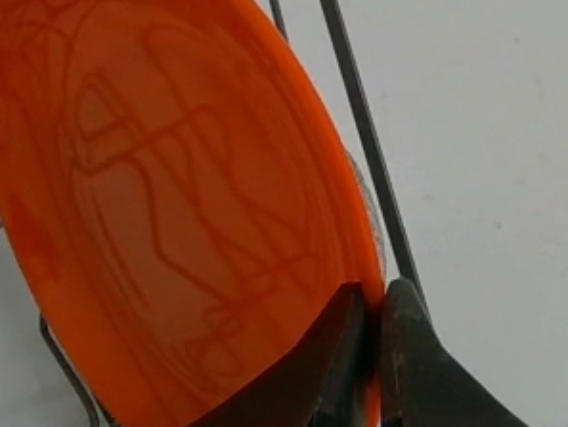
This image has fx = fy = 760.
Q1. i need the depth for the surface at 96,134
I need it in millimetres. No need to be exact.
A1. approx. 203 millimeters

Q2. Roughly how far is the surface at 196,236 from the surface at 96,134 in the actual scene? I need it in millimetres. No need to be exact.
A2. approx. 39 millimeters

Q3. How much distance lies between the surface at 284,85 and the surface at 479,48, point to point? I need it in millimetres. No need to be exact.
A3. approx. 312 millimeters

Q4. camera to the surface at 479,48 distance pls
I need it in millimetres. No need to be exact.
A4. approx. 432 millimeters

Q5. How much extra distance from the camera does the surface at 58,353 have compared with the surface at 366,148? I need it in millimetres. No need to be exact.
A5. approx. 51 millimeters

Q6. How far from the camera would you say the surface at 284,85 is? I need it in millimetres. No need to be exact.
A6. approx. 151 millimeters

